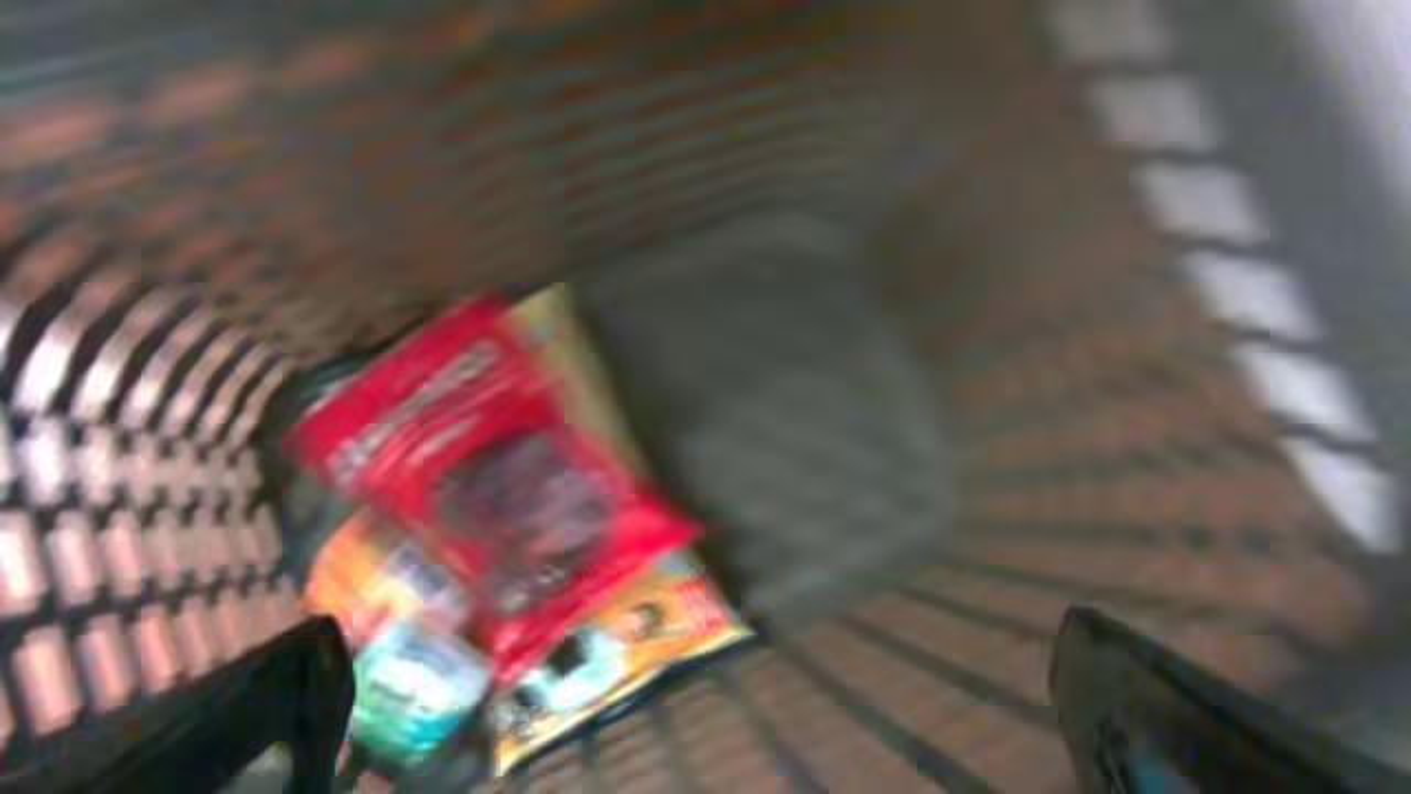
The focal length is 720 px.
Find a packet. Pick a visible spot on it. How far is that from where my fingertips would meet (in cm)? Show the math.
Where the fingertips would meet: pixel (700, 652), depth ~ 9.5 cm
Packet: pixel (444, 440), depth ~ 33.6 cm
Forward = object depth - fingertip depth = 33.6 - 9.5 = 24.1 cm
Right of the fingertips ~ -12.3 cm
Down from the fingertips ~ -1.4 cm
Straight-line distance = sqrt(forward**2 + right**2 + down**2) = sqrt(24.1**2 + (-12.3)**2 + (-1.4)**2) = 27.1 cm
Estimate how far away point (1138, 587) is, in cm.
27.0
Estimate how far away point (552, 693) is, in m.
0.340
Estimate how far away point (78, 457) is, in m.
0.246
